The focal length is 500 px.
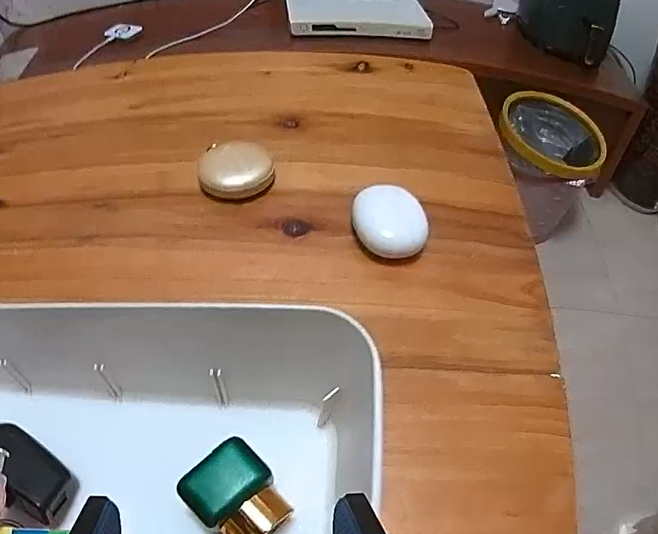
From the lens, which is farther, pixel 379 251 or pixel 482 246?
pixel 482 246

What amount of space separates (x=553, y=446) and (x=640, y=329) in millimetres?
1073

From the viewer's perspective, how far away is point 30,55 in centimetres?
106.6

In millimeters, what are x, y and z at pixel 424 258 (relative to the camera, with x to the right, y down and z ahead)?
(61, -7, 312)

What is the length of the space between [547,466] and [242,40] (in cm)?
104.3

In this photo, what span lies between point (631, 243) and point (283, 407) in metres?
1.37

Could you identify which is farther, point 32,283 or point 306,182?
point 306,182

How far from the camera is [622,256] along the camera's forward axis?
1212 millimetres

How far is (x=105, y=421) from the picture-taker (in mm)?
231

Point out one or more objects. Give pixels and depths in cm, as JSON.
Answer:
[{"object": "white bin", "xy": [371, 372], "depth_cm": 17.0}, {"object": "black adapter", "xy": [29, 473], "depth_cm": 18.9}, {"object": "wooden table", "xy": [101, 196], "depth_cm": 33.2}, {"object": "green-and-gold bottle", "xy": [233, 483], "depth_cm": 18.5}, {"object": "white oval case", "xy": [388, 220], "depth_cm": 29.9}, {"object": "white router", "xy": [357, 13], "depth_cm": 104.2}]

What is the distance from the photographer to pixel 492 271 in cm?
31.1

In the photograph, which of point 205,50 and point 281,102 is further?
point 205,50

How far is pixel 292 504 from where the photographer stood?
0.21 metres

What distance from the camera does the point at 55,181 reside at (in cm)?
34.3

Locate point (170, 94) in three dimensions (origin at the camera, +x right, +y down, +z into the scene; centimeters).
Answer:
(-13.2, -16.0, 41.1)

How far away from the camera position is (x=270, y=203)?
0.33m

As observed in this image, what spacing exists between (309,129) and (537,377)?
0.24 meters

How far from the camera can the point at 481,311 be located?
29.2 centimetres
